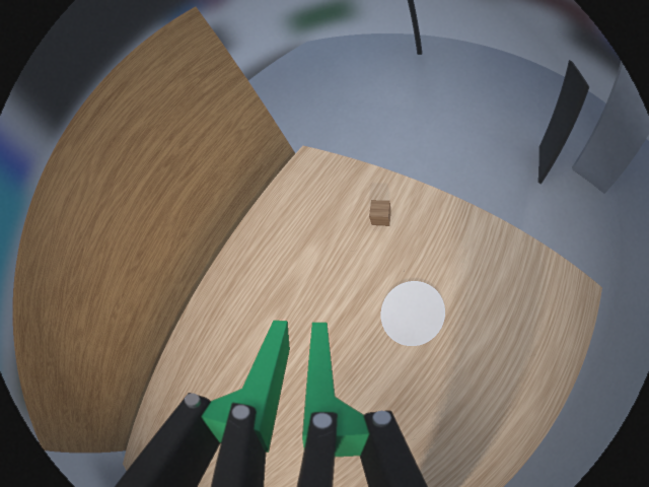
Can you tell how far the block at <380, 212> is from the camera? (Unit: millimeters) 353 millimeters
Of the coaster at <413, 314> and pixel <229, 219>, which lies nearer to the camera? the coaster at <413, 314>
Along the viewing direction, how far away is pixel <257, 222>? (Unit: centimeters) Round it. 49 centimeters
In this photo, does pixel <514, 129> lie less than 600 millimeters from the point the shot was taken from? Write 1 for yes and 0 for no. 0
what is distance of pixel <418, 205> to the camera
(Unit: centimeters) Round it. 37 centimeters
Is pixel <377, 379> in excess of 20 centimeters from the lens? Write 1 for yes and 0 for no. 1
